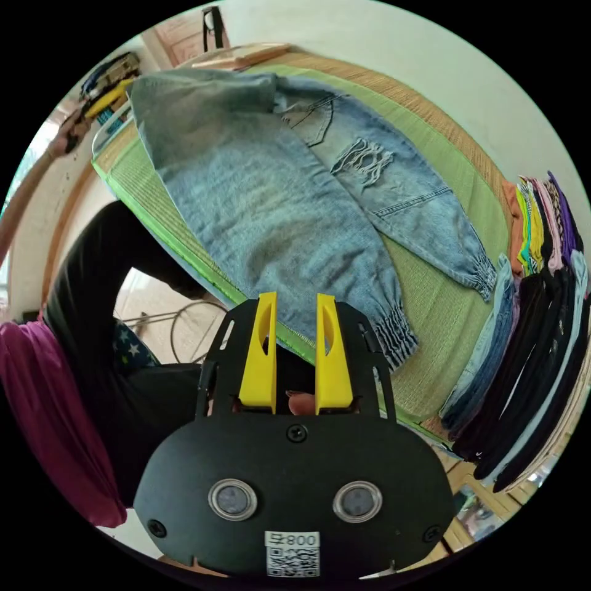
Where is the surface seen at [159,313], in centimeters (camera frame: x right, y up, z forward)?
(-83.8, -7.9, 84.9)

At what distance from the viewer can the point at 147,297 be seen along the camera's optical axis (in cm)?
85.5

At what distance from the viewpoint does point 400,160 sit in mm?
205

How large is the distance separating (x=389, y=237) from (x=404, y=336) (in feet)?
0.454

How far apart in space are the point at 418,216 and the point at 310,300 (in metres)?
0.211

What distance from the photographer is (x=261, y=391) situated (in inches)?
2.43

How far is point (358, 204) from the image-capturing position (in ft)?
0.709

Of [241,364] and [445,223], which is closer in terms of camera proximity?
[241,364]

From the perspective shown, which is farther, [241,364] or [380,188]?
[380,188]

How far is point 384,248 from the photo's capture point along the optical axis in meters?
0.212

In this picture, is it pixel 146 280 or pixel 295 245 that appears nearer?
pixel 295 245

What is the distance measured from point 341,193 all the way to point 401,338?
0.716ft

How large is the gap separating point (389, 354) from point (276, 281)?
0.178m

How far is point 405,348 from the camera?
0.206 m

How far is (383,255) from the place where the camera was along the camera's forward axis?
21.2cm

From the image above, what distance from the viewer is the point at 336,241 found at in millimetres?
211

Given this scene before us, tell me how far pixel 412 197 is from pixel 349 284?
18.2cm

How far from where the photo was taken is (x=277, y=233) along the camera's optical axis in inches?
8.32

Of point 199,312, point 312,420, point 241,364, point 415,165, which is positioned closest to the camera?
point 312,420

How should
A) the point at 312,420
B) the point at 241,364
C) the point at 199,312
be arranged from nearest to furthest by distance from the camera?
the point at 312,420 → the point at 241,364 → the point at 199,312

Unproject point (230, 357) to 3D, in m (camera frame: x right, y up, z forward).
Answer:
(-0.031, -0.026, 0.073)

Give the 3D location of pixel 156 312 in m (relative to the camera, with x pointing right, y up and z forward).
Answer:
(-0.868, -0.072, 0.851)

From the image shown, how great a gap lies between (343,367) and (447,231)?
29.3cm
